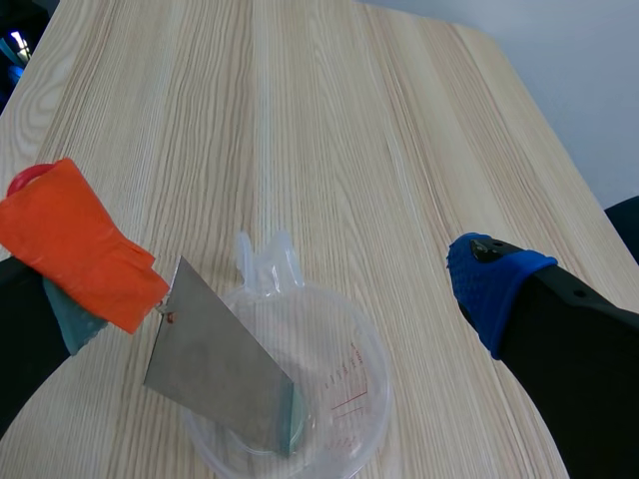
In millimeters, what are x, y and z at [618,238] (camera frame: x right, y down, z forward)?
(320, 1, 421)

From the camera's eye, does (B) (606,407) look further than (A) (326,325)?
No

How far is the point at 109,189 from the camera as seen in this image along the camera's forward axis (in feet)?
0.99

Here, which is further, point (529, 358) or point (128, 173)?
point (128, 173)

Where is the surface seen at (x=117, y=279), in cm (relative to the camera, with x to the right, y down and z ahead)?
(-4.6, 1.0, 8.6)

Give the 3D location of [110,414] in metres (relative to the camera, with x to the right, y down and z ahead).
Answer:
(-0.122, 0.101, 0.219)

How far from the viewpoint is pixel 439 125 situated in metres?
0.46

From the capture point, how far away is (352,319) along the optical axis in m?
0.20

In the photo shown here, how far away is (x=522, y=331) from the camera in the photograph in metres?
0.09

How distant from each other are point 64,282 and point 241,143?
0.30 metres

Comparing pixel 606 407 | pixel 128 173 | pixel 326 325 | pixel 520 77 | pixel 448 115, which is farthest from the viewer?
pixel 520 77

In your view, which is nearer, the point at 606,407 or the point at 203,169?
the point at 606,407

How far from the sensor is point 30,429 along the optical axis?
207mm

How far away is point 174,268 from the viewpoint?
27.7 cm

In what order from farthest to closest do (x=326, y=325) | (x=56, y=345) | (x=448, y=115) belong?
(x=448, y=115)
(x=326, y=325)
(x=56, y=345)

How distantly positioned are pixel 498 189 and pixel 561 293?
0.37m

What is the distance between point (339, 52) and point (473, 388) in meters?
0.41

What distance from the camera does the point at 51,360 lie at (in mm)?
87

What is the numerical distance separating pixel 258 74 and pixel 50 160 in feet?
0.73

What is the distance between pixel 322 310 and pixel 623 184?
72.1 centimetres

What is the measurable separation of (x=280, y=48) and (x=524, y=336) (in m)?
0.46

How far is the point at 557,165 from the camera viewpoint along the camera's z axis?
470 millimetres

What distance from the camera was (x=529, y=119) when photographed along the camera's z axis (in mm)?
515
